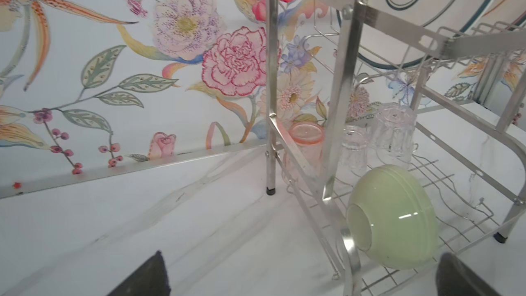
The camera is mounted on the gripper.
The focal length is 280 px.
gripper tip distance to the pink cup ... 32.5 centimetres
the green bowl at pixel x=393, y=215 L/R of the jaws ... Right
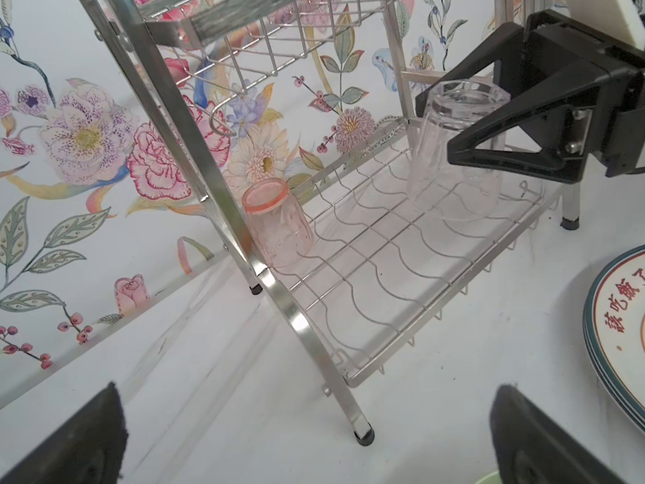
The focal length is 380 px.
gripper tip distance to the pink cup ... 32.8 centimetres
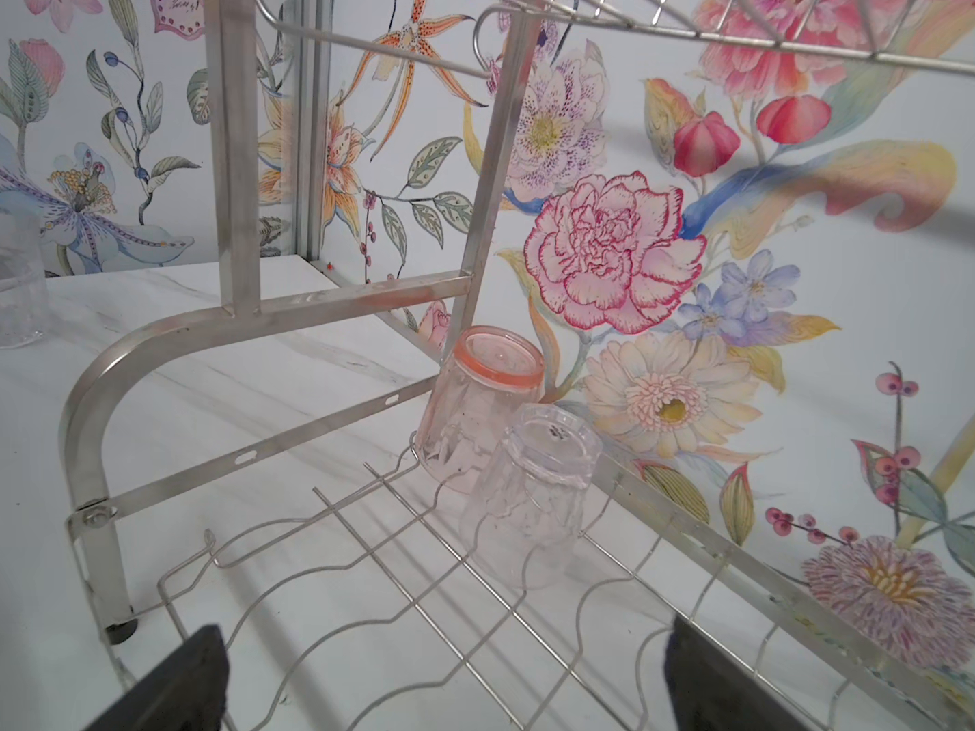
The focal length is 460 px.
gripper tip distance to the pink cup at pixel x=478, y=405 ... 17.4 centimetres
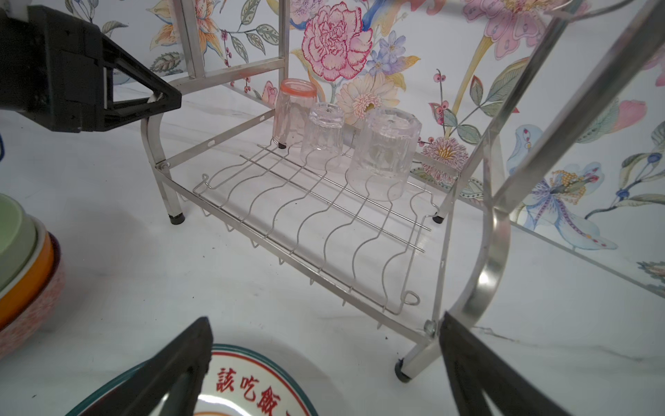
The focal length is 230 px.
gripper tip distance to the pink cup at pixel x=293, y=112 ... 30.8 centimetres
